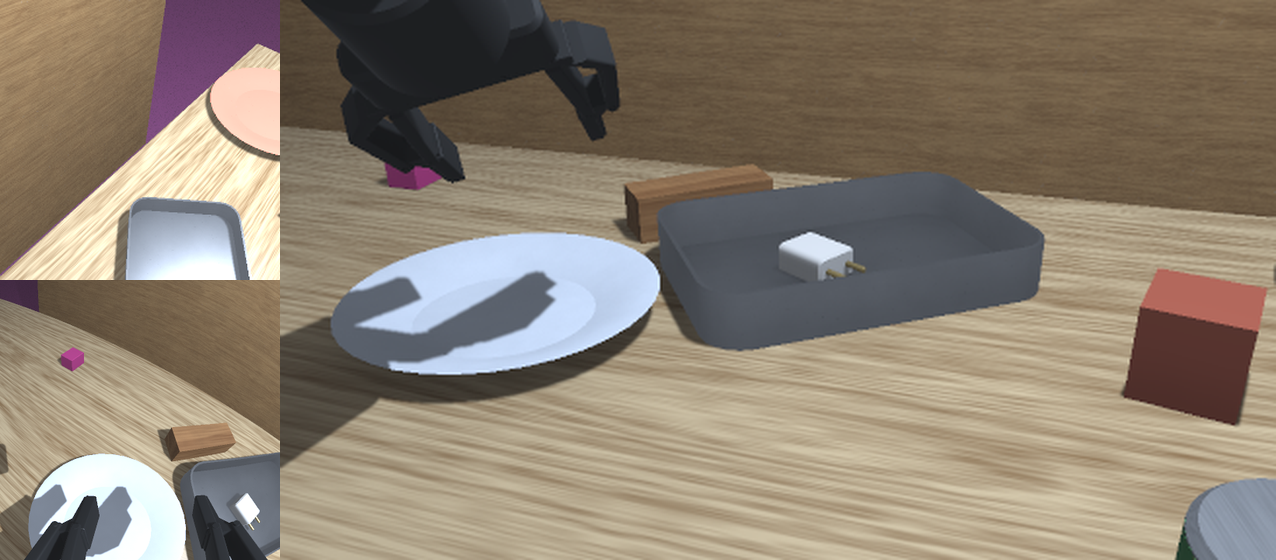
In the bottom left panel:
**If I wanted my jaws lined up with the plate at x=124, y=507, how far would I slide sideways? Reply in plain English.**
Compared with the fingertips, the plate at x=124, y=507 sits off to the side by 2.9cm to the left.

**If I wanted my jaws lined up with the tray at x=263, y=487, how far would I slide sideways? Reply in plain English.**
Compared with the fingertips, the tray at x=263, y=487 sits off to the side by 21.7cm to the right.

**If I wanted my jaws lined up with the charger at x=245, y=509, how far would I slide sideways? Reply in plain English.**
Compared with the fingertips, the charger at x=245, y=509 sits off to the side by 15.1cm to the right.

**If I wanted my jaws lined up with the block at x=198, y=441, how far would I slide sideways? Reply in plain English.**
Compared with the fingertips, the block at x=198, y=441 sits off to the side by 8.0cm to the right.

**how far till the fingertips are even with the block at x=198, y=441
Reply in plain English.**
The gripper's remaining advance to be level with the block at x=198, y=441 is 15.0cm.

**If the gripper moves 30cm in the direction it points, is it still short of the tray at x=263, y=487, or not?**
Nope.

